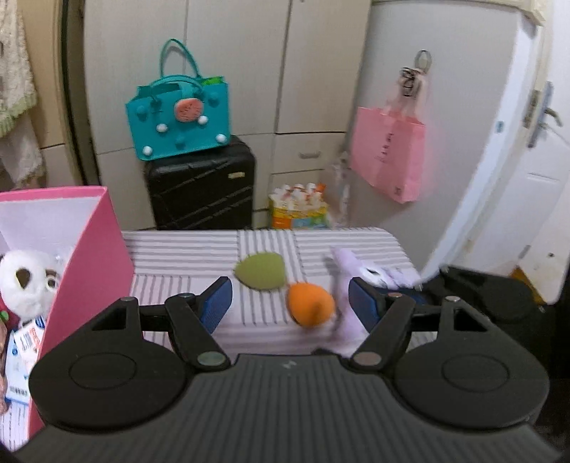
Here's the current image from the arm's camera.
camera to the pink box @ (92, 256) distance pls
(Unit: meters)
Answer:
The pink box @ (92, 256) sits about 0.160 meters away.
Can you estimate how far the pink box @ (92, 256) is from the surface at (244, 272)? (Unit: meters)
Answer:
Around 0.147 meters, point to point.
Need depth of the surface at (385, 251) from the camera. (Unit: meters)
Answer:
It's 0.345 meters away.
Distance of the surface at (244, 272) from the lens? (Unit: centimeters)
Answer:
That's 26.2 centimeters.
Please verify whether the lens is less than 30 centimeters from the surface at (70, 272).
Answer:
Yes
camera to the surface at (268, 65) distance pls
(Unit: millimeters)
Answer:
It's about 831 millimeters away.
